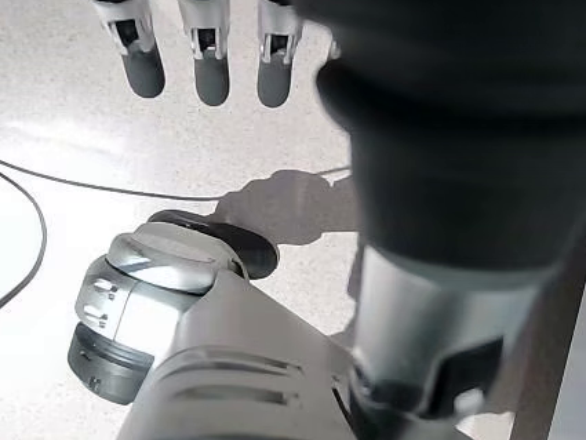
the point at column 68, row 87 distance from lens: 561mm.
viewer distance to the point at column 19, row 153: 552mm.
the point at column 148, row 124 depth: 588mm.
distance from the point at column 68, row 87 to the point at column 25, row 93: 60mm.
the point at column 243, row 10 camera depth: 615mm.
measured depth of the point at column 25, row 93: 550mm.
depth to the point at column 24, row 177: 554mm.
